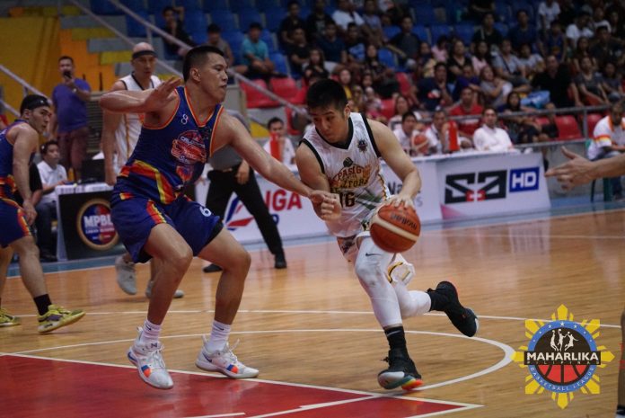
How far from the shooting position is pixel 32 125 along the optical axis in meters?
8.26

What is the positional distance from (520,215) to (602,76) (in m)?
7.54

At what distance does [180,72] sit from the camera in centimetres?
1770

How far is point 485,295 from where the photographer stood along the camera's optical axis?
324 inches

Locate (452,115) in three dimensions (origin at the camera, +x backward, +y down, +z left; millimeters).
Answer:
(-18547, -1708, -2554)

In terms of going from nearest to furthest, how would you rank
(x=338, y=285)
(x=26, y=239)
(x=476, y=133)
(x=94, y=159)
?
(x=26, y=239) < (x=338, y=285) < (x=94, y=159) < (x=476, y=133)

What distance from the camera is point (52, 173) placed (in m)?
14.3

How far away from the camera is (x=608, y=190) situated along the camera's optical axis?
58.9 ft

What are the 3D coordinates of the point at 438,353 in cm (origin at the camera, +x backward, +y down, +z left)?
(-596, 85, -74)

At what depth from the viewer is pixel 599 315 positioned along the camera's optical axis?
679 cm

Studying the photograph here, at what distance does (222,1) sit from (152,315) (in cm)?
1556

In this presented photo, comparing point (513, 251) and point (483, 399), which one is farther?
point (513, 251)

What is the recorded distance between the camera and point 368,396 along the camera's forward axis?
16.3ft

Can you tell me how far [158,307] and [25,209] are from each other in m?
2.98

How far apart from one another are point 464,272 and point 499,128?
856 centimetres

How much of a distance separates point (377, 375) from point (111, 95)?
2140 millimetres

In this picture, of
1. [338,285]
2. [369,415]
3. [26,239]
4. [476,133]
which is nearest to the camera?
[369,415]

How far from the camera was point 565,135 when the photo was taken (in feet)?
65.6

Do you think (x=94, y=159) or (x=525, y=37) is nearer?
(x=94, y=159)

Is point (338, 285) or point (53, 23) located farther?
point (53, 23)

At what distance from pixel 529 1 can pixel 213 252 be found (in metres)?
20.3

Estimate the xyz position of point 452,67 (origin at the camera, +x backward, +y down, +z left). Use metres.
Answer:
(-19.88, -2.76, -2.74)

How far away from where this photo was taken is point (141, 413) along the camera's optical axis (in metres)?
4.89
